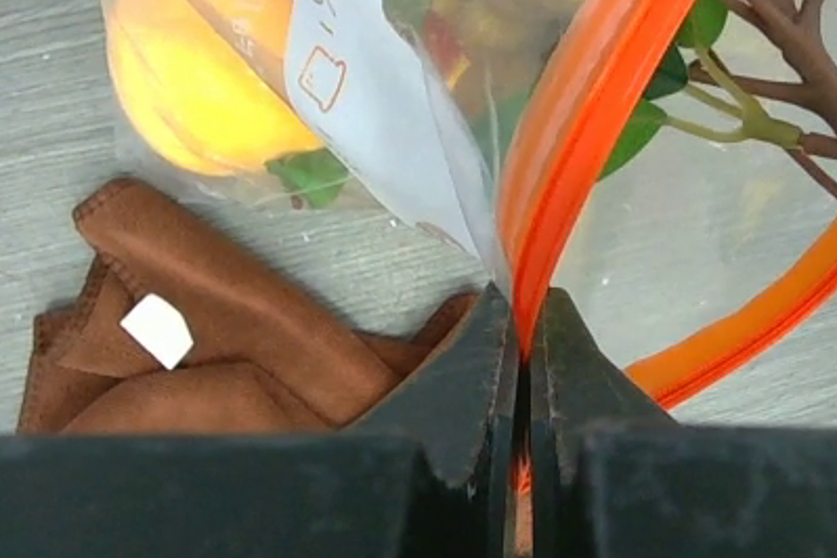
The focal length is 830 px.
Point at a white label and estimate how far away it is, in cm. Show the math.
Location: (152, 322)
Edges: (137, 307), (187, 354)
Size in pixels = sqrt((187 - 137)**2 + (354 - 307)**2) = 69 px
Physical size ~ 2.5 cm
Depth = focal length * physical size / size in pixels = 830 * 2.5 / 69 = 30.1 cm
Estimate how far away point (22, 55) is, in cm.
28.8
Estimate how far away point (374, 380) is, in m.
0.321
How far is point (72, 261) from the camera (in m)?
0.305
